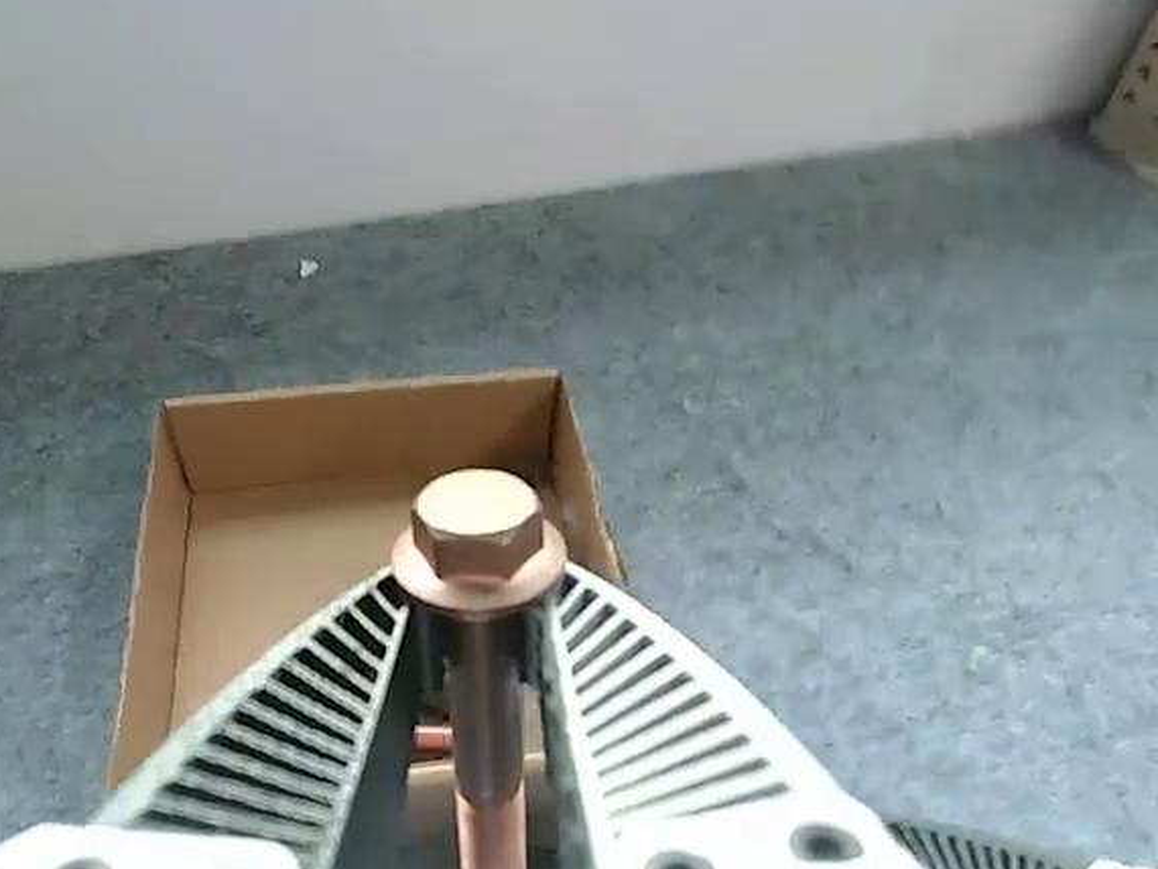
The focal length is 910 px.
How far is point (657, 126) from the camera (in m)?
0.502
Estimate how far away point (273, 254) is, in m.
0.472
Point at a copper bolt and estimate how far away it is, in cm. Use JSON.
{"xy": [478, 555], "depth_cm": 11.5}
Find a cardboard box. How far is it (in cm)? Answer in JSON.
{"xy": [279, 492], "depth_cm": 37.5}
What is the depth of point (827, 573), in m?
0.366
